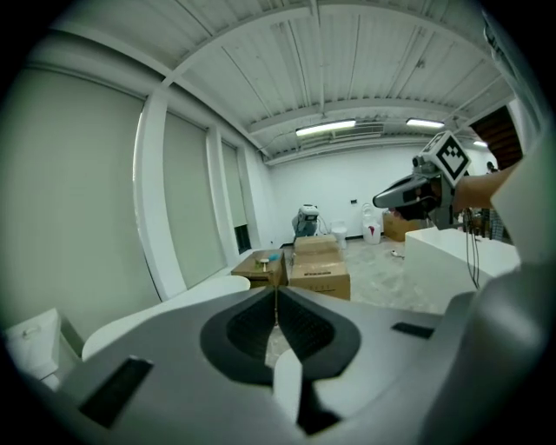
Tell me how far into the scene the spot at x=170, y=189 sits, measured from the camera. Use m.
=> Around 1.08 meters.
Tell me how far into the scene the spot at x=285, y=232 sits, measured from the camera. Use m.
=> Around 3.80 meters.
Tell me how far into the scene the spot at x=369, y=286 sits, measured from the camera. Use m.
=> Around 1.30 meters.
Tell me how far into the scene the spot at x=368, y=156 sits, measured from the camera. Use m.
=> Around 2.91 meters.
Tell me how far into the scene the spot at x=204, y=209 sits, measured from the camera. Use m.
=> Around 1.52 meters.
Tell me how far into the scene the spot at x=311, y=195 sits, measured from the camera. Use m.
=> Around 3.48 meters.
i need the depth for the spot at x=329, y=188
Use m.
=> Around 3.33 meters.
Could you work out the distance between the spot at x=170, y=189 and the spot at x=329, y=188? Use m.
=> Around 3.39 meters.
